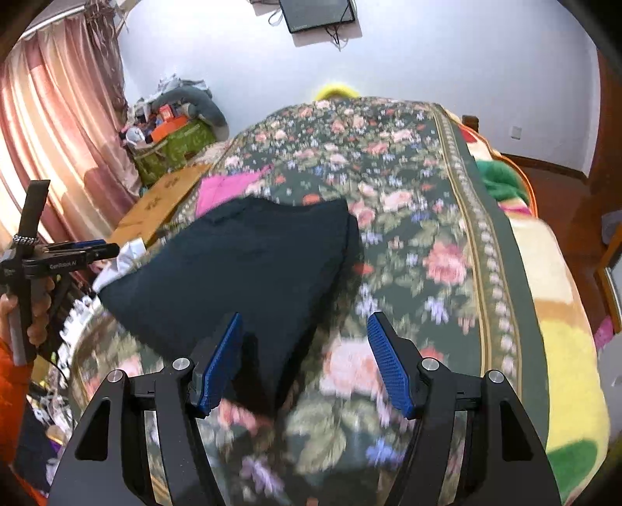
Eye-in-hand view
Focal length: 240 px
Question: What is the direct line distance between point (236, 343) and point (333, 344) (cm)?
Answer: It's about 9.2 cm.

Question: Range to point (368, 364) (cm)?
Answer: Its depth is about 15.5 cm.

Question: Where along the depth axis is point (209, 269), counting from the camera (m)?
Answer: It's roughly 0.200 m from the lens.

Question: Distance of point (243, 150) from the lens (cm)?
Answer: Somewhere near 71.6 cm.

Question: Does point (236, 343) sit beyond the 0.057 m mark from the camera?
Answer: Yes.

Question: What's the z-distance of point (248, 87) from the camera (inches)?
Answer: It's roughly 52.2 in from the lens.

